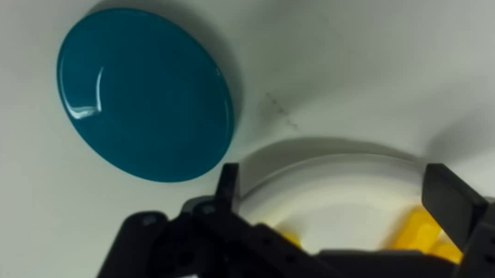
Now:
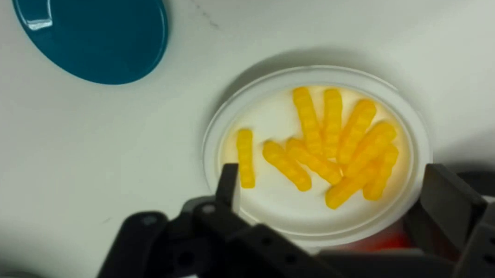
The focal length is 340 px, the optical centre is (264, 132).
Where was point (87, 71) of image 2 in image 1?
[133, 166]
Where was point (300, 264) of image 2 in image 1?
on the gripper
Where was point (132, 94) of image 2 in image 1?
[183, 194]
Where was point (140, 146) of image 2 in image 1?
hidden
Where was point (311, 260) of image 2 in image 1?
on the gripper
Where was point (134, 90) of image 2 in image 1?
[185, 189]
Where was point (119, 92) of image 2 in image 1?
[168, 190]
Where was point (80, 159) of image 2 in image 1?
hidden
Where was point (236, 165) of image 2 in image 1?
on the gripper
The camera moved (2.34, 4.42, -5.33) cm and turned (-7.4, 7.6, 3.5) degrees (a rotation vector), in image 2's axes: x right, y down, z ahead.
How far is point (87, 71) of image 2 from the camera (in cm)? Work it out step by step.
In image 1: (133, 166)
Lens distortion: small
Corrected for the turn = (133, 166) rotated by (7.4, -7.6, -3.5) degrees = (80, 132)
Shift in y = 132 - 71 = 61 px
Pixels from centre = 132 - 132 = 0 px
Depth = (focal length × move down - pixels from centre × move ahead) / shift = (340 × 4.42 - 0 × (-5.33)) / 61 = (1502.8 - 0) / 61 = 1502.8 / 61 = 24.6 cm
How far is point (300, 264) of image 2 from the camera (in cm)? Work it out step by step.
In image 1: it moves with the camera, so can't triangulate
Depth by eye ≈ 8.4 cm
